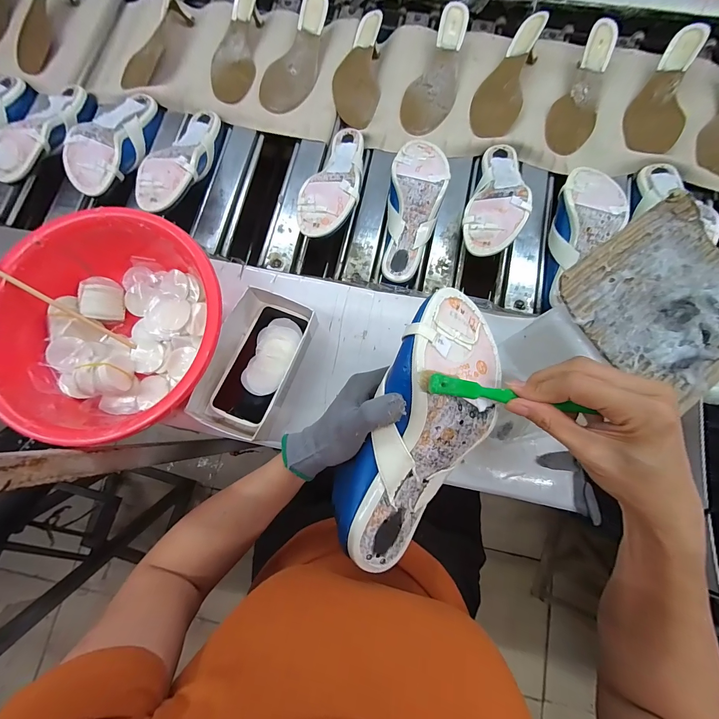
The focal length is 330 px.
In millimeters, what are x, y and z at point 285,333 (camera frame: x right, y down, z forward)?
(-101, -35, 455)

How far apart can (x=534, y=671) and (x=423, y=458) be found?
1.337m

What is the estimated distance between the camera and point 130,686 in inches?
7.54

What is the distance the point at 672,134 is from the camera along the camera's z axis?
566 millimetres

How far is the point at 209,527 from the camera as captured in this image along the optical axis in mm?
321

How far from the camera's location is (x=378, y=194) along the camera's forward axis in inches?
22.59

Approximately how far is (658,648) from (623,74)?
0.854m

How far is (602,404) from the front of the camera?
204 millimetres

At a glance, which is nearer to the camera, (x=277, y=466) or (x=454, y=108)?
(x=277, y=466)

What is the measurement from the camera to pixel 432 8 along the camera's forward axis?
2.196 ft

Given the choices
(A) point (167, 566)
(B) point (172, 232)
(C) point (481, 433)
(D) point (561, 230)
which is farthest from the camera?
(D) point (561, 230)

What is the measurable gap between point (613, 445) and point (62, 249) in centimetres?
62.3

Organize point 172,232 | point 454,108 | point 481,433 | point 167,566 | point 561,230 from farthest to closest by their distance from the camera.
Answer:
point 454,108, point 561,230, point 172,232, point 167,566, point 481,433

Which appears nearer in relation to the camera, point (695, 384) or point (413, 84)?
point (695, 384)

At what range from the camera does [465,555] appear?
51.1cm

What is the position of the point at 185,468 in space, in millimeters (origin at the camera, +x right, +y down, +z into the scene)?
(-656, 411, 1248)

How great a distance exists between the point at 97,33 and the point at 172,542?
1.007 meters

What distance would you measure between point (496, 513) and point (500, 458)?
941 mm

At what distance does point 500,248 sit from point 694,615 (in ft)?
1.400

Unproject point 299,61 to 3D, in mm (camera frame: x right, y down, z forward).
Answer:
(-114, -564, 629)

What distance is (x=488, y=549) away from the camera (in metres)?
1.237

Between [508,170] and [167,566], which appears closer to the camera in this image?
[167,566]

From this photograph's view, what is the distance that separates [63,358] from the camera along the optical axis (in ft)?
1.448
